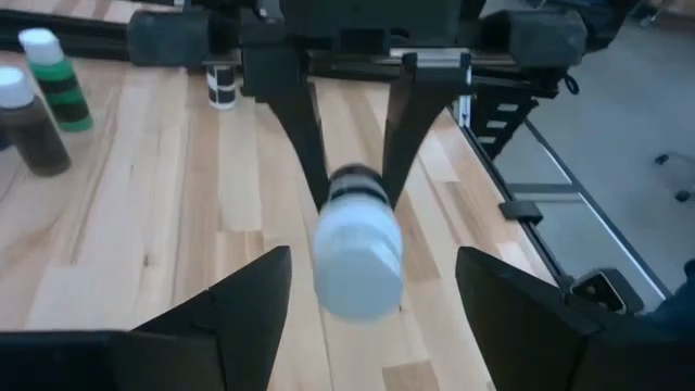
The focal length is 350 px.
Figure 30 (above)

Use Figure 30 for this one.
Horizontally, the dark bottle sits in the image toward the left.
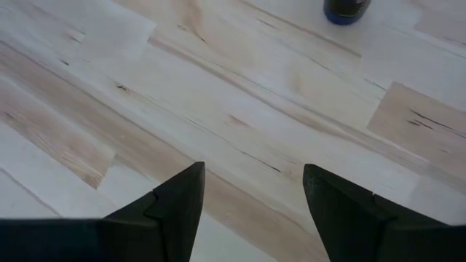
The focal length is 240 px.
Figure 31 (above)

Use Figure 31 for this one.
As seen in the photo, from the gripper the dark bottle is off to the right.
